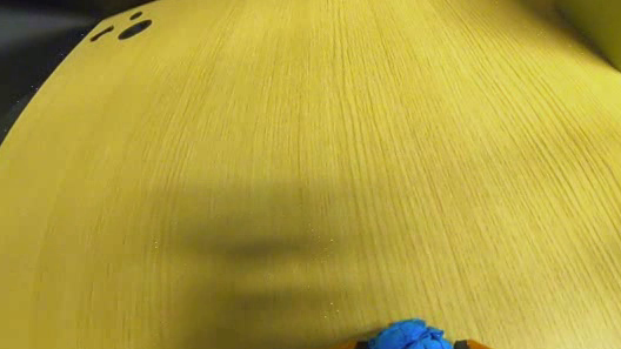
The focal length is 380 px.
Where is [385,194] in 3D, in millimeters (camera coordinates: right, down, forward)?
(39, 12, 195)

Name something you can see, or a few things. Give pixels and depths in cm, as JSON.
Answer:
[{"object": "desktop", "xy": [311, 134], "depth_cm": 23.6}]

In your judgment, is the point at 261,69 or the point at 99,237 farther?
the point at 261,69

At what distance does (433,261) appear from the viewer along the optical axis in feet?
0.536

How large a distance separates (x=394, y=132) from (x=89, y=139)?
26.3 centimetres

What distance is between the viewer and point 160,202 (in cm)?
22.7

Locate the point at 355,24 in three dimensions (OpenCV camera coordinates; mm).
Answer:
(36, -160, 327)

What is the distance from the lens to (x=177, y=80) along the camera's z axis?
0.321 meters

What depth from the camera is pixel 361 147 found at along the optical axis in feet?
0.722

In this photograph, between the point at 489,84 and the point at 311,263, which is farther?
the point at 489,84

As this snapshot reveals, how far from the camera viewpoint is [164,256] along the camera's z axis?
0.199 metres

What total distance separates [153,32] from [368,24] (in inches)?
11.11

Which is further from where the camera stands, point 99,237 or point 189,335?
point 99,237

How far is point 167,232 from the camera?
0.210m

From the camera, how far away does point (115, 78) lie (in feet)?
1.191

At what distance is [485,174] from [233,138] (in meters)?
0.162

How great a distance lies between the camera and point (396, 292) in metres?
0.158

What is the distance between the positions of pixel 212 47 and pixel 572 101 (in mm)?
325
